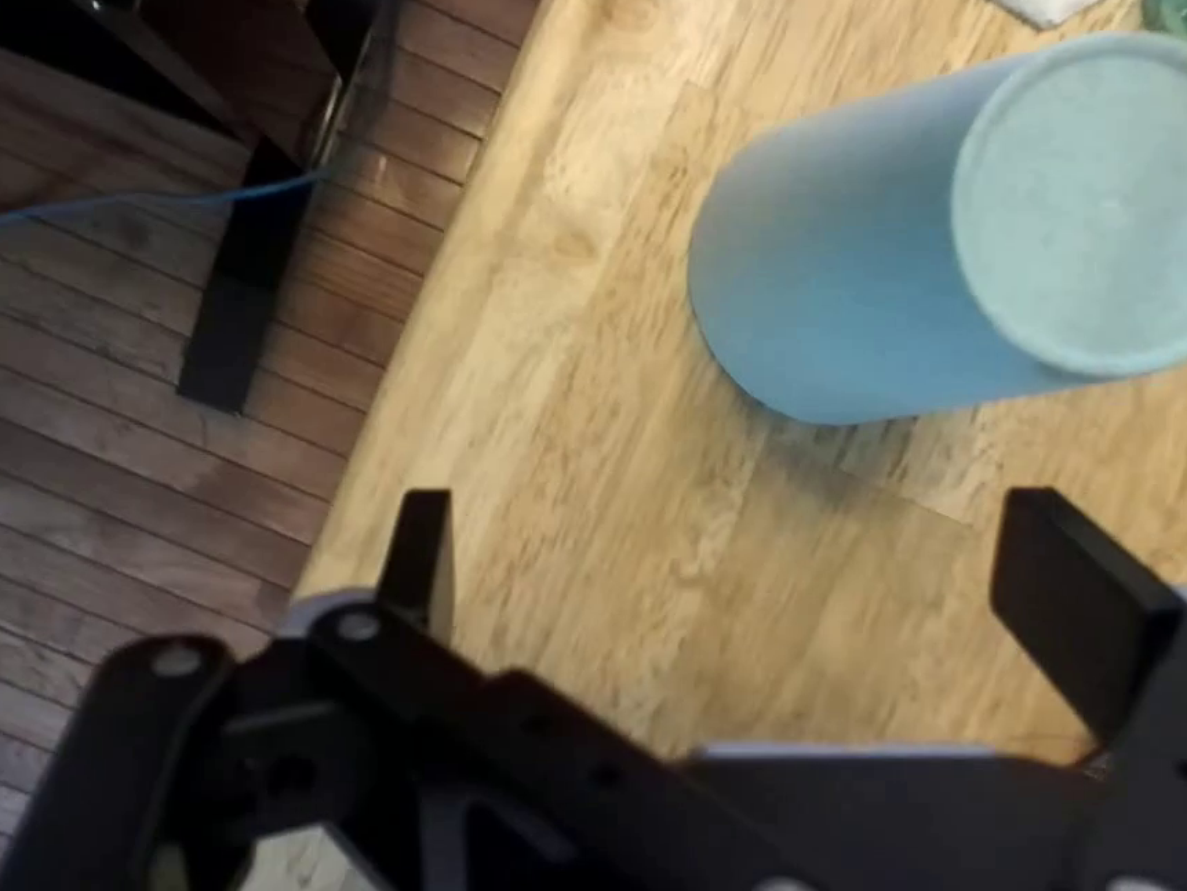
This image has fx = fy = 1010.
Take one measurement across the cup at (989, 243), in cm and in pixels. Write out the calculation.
Actual size ≈ 5.6 cm
Opposite edges: (945, 77), (1029, 394)
Size in the image = √((1029 - 945)² + (394 - 77)²) = 328 px
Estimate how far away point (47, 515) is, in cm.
121.1
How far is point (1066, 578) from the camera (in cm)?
13.9
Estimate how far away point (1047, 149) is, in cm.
15.4
